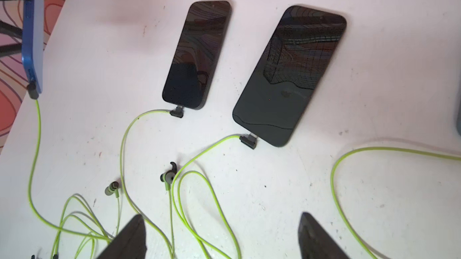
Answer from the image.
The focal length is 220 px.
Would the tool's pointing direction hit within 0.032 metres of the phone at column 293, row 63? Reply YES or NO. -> NO
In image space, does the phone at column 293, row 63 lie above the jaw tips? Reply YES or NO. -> YES.
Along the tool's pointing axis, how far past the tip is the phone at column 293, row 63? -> Something like 0.181 metres.
